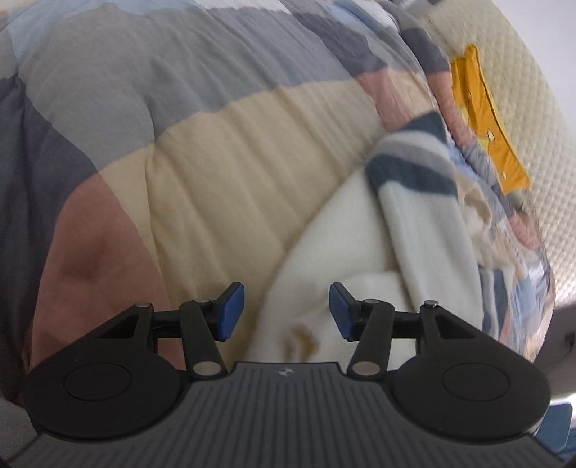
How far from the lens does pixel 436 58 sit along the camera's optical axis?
60.2cm

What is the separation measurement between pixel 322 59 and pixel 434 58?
0.494 meters

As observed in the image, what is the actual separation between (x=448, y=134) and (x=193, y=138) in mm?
773

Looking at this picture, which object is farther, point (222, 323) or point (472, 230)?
point (472, 230)

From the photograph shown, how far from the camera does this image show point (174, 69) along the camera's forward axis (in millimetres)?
209

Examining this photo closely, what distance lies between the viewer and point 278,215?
22.6cm

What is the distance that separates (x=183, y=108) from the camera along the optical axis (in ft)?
0.666

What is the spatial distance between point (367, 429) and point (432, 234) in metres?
0.284

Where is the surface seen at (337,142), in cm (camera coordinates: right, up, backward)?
(5.7, 10.0, -31.3)

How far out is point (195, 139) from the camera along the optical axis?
0.201 metres

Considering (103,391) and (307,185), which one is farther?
(307,185)

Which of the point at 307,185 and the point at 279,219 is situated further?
the point at 307,185

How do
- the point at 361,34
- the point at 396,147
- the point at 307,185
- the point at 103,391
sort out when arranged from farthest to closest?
1. the point at 361,34
2. the point at 396,147
3. the point at 307,185
4. the point at 103,391

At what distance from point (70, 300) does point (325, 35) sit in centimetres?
53.2

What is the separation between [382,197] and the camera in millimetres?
270

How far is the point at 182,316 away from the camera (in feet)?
0.287

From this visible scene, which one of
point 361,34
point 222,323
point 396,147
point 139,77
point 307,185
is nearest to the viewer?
point 222,323

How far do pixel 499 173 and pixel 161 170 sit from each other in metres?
1.148

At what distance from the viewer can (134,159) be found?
14.7 cm

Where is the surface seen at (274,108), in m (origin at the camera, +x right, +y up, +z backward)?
(-0.017, 0.123, -0.267)

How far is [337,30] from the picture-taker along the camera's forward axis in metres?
0.436

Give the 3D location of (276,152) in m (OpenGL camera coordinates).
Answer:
(-0.013, 0.068, -0.248)

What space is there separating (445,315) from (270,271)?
0.452 ft
